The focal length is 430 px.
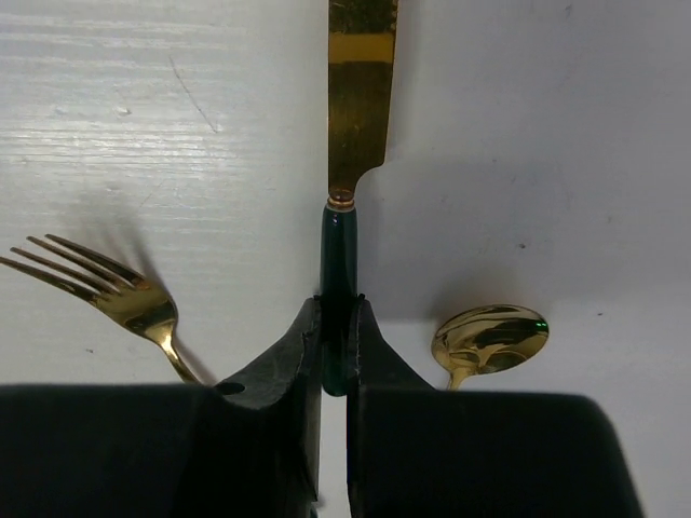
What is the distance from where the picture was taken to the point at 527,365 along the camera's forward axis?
0.18 metres

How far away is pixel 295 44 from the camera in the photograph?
0.355 feet

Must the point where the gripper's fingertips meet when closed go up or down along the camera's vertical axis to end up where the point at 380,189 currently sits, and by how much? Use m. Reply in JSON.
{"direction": "up", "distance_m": 0.039}

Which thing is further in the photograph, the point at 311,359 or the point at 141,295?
the point at 141,295

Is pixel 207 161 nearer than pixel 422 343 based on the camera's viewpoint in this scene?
Yes

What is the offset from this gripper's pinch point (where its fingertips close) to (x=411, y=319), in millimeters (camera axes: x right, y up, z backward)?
(27, -5, -10)

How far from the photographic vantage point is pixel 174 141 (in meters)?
0.12

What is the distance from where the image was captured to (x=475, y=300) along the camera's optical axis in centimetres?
15.6

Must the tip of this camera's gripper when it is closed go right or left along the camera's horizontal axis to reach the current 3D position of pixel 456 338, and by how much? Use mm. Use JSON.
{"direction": "right", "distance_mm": 43}

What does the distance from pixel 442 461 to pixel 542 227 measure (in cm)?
12.8

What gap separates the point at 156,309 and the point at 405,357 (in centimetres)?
9.6

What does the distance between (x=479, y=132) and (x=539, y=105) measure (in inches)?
0.70

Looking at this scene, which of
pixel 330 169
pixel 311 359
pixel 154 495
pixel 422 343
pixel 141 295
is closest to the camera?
pixel 154 495

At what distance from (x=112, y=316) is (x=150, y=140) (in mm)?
67

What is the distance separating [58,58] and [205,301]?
0.08m

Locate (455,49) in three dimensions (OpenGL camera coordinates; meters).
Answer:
(0.027, 0.055, -0.111)

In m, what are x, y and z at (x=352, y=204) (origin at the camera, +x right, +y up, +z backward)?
(0.000, 0.016, -0.127)

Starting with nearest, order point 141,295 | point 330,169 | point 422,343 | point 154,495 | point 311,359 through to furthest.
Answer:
point 154,495
point 311,359
point 330,169
point 141,295
point 422,343

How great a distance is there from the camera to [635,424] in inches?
8.05

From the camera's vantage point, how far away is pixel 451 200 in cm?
13.4

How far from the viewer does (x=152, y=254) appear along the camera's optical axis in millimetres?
138

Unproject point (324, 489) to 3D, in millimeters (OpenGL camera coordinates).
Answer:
(-7, -57, -104)

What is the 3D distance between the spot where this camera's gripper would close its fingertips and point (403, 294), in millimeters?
24

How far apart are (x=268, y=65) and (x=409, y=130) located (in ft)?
0.14

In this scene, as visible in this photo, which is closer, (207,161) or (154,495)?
(154,495)

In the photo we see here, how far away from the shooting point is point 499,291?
6.10 inches

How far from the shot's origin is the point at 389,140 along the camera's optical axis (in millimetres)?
123
